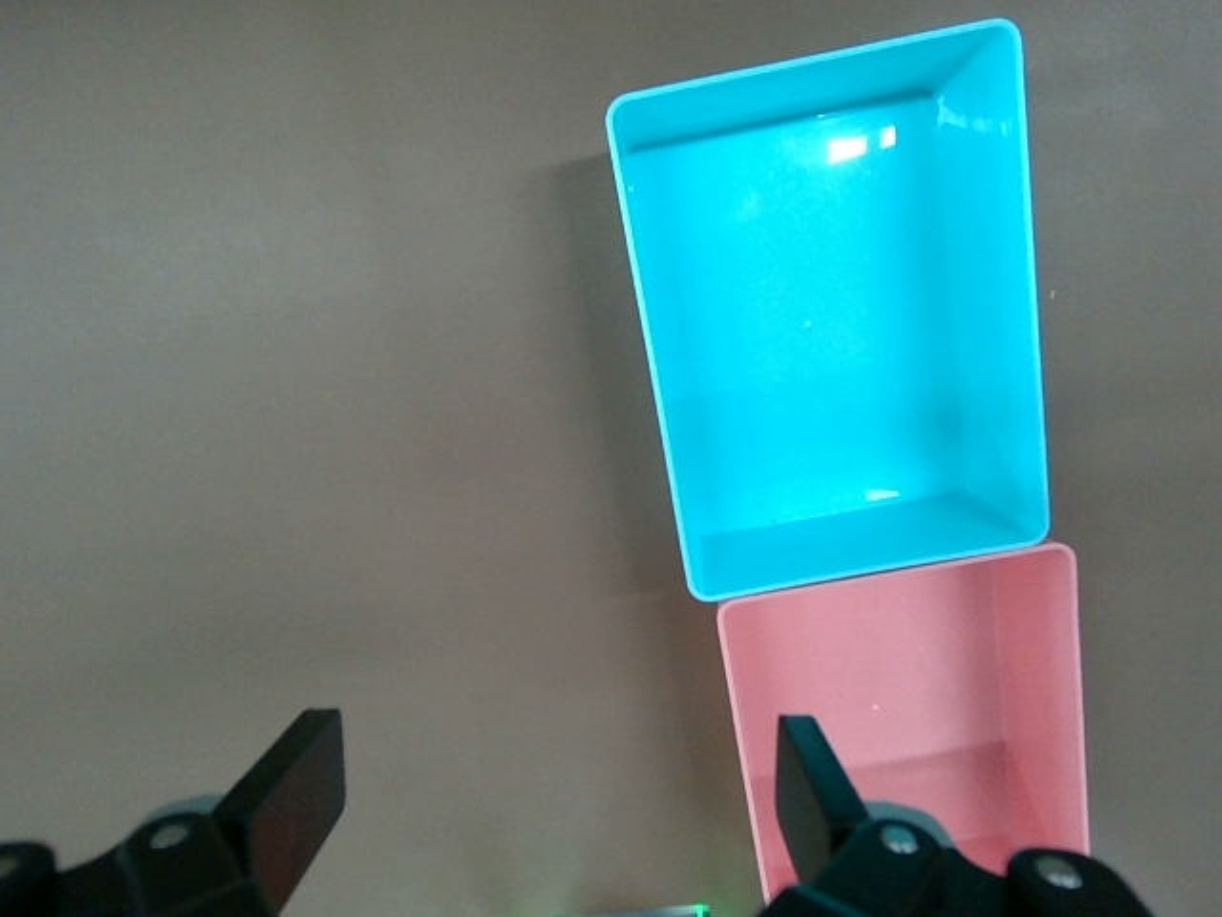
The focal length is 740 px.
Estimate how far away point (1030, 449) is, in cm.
47.0
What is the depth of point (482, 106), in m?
0.518
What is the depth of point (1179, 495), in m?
0.571
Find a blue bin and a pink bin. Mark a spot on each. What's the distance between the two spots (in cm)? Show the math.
Blue bin: at (829, 205), depth ~ 52.8 cm
Pink bin: at (936, 673), depth ~ 60.9 cm
Difference in the image plane ~ 37.7 cm
Depth difference = 60.9 - 52.8 = 8.1 cm
Straight-line distance = sqrt(difference in the image plane**2 + depth difference**2) = sqrt(37.7**2 + 8.1**2) = 38.6 cm
